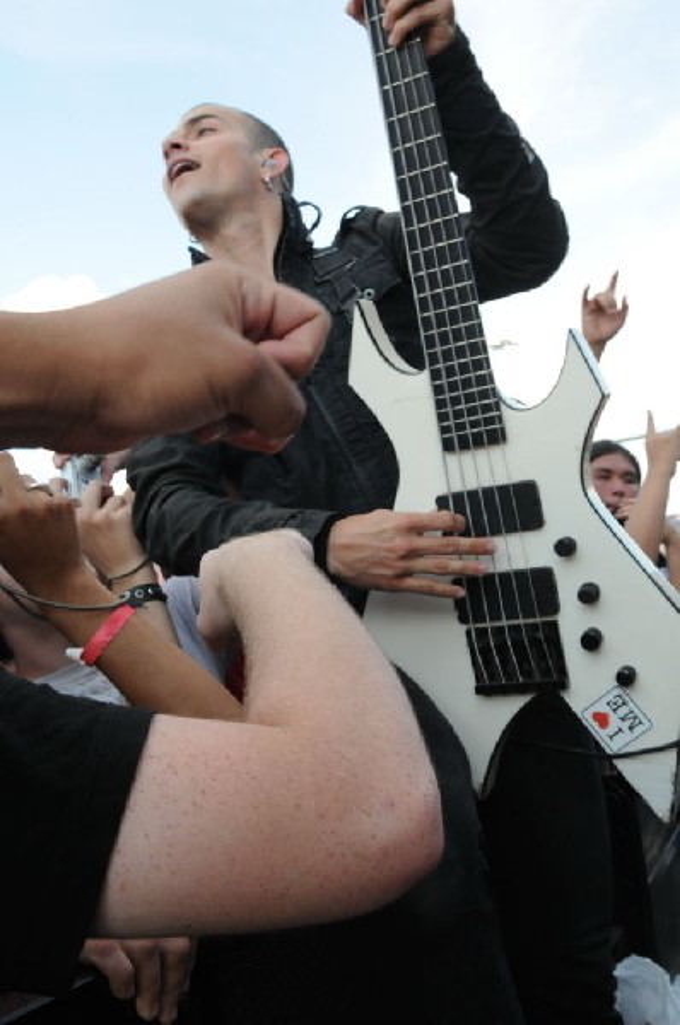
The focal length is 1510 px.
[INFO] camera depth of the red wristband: 1.34 meters
